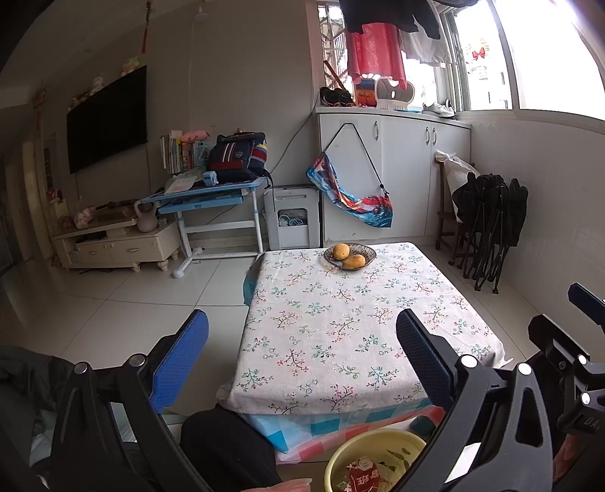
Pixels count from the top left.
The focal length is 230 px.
what is distance of the spot at pixel <318, 96> to the camera
Report lengths in metres. Just the number. Answer: 1.5
From where the camera sits, does the spot at pixel <388, 219> lie nearer than the spot at pixel <179, 294>? Yes or no? Answer: no
Depth order question: does the spot at pixel <466, 319> come after the spot at pixel <118, 312> going away from the camera? Yes or no? Answer: no
